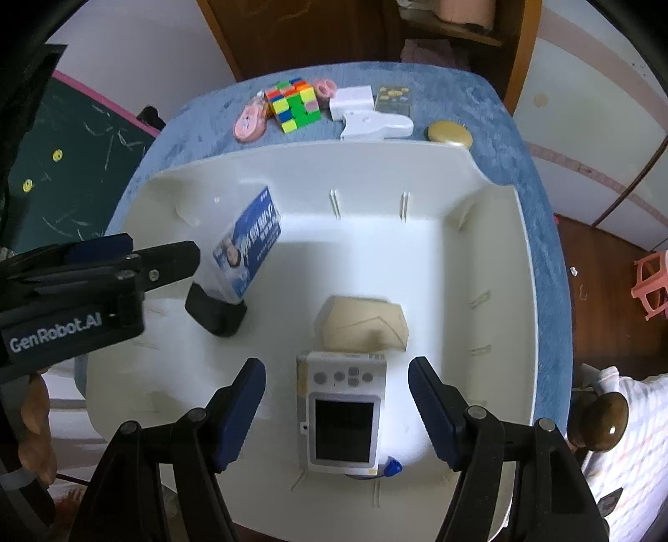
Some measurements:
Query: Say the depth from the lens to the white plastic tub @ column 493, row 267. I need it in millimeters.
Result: 150mm.
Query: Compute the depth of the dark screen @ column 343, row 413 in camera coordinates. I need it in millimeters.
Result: 148mm.
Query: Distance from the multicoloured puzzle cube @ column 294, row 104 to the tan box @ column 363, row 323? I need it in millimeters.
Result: 272mm.
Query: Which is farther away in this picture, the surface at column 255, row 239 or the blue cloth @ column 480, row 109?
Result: The blue cloth @ column 480, row 109.
